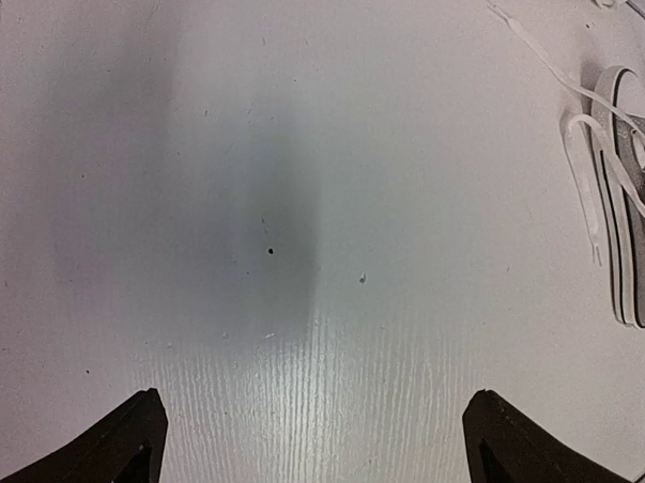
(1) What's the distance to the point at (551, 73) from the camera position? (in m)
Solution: It's about 0.250 m away.
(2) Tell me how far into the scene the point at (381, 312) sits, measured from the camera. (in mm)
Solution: Somewhere near 203 mm.
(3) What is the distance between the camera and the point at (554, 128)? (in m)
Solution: It's roughly 0.247 m from the lens.
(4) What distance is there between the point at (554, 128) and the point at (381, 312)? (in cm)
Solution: My estimate is 20.9 cm.
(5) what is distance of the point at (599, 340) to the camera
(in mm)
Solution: It's 264 mm away.
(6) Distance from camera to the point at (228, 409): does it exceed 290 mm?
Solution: nope
